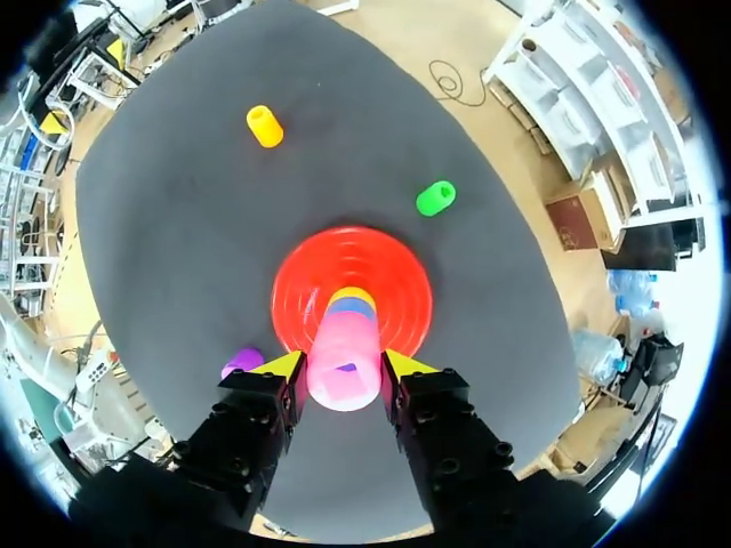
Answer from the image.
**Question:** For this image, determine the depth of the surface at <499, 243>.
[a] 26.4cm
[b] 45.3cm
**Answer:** a

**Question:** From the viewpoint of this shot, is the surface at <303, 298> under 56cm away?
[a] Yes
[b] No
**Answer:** a

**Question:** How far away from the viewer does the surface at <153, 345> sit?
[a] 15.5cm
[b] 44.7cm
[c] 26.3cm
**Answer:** c

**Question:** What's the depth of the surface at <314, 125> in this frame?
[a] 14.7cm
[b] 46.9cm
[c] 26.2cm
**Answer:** c

